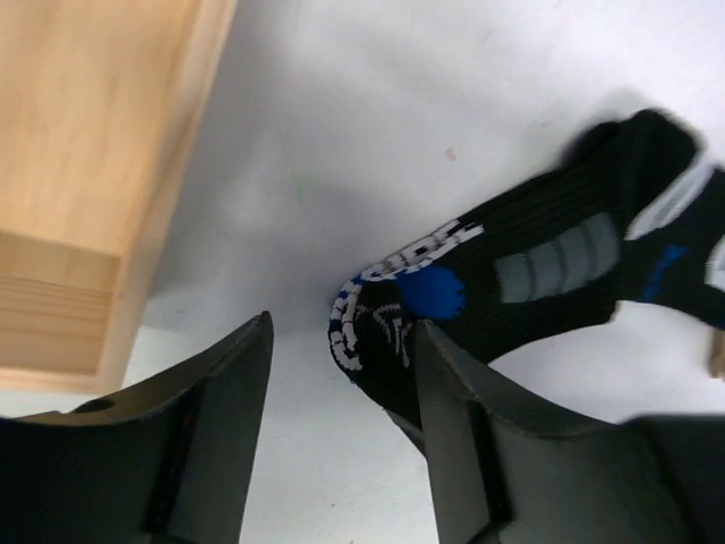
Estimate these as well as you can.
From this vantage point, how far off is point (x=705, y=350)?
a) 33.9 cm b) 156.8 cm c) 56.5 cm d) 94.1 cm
a
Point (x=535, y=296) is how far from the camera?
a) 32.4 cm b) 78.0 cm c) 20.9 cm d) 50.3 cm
c
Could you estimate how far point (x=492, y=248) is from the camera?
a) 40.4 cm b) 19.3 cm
b
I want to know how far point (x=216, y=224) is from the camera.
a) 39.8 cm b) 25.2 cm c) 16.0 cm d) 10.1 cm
c
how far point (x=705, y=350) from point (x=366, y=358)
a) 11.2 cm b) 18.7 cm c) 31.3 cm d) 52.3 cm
c
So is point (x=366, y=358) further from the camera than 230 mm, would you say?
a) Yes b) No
b
